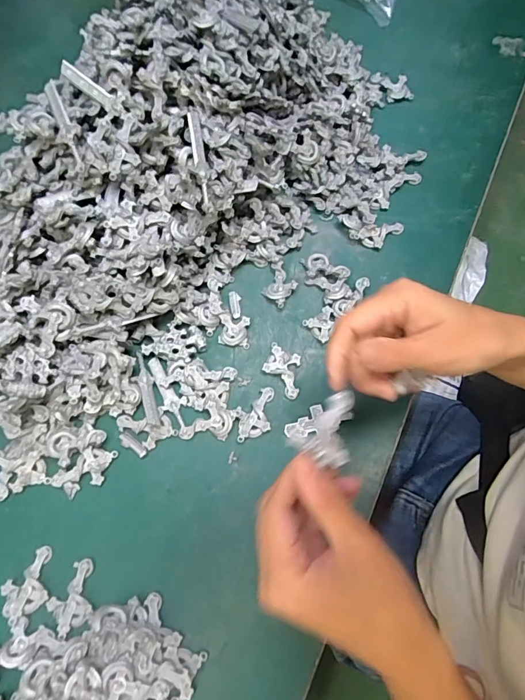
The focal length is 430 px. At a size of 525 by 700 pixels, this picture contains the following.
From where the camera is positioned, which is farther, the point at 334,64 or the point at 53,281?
the point at 334,64

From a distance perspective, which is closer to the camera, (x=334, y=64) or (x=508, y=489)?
(x=508, y=489)

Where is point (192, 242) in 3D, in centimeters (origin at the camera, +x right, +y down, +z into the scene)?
(-5.9, -9.0, 37.7)

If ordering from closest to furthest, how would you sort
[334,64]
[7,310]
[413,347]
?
[413,347]
[7,310]
[334,64]

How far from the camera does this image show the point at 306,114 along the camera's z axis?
0.430m

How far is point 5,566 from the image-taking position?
34.1 centimetres

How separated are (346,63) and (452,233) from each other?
23.5cm

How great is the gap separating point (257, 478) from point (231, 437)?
1.56 inches

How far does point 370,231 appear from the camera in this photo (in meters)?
0.418

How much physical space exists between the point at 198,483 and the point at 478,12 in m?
0.645

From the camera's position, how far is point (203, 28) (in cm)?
36.5

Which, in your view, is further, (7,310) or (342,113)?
(342,113)

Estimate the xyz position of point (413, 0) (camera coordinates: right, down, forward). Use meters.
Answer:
(0.192, -0.440, 0.557)

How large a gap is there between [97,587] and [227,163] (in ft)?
1.147

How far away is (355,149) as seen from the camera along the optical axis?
44.4 centimetres

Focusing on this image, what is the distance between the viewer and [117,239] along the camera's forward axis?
1.194ft

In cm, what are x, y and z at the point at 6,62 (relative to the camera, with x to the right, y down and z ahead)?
(-32.0, -35.8, 57.7)

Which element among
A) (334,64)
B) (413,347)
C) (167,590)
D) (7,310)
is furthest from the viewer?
(334,64)

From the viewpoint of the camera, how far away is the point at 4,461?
357 mm

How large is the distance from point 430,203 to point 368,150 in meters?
0.083

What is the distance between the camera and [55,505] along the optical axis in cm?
35.1

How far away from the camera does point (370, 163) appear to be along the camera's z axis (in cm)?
44.0

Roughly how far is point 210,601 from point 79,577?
0.100 m
